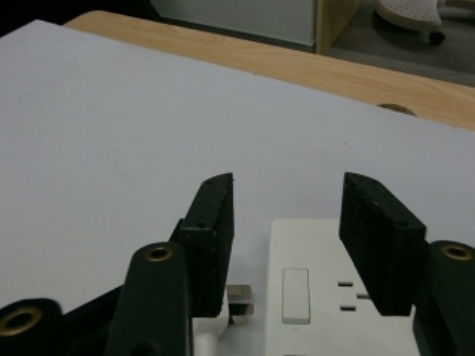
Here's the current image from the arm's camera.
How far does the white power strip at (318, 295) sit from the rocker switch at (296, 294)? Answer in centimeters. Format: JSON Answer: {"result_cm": 1.2}
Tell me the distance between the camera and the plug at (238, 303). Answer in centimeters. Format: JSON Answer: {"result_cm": 17.9}
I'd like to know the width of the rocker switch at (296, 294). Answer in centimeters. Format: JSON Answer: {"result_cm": 1.4}
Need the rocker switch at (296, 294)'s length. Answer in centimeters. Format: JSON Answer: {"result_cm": 2.8}
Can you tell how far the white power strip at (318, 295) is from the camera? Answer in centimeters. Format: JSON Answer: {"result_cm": 17.0}
